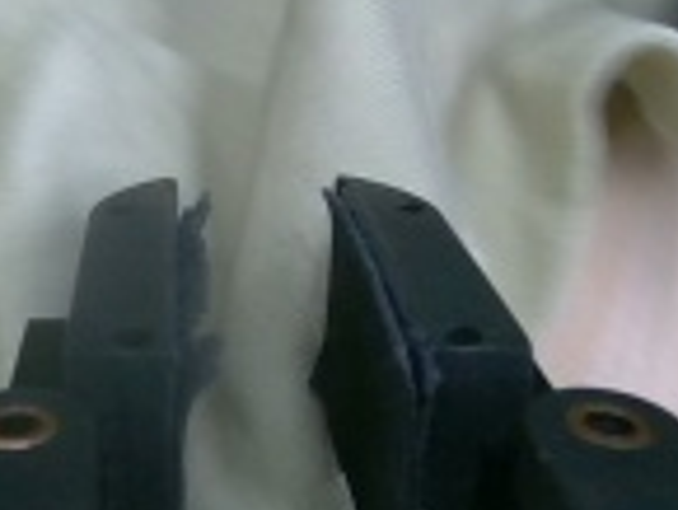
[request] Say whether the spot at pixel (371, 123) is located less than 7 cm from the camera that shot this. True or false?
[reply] False.
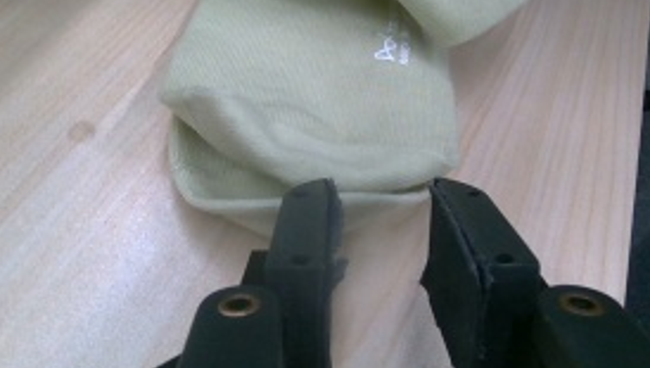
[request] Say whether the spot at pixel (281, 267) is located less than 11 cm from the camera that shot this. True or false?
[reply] True.
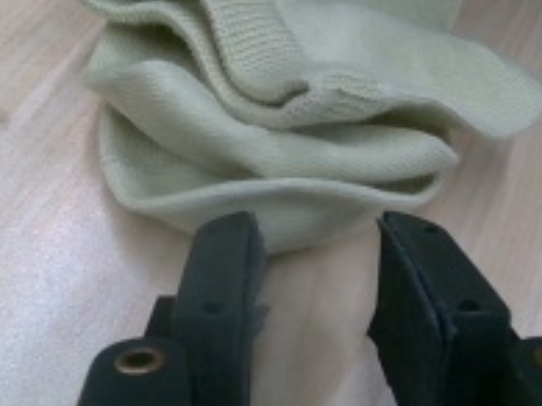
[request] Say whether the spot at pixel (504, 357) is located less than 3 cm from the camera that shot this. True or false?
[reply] False.
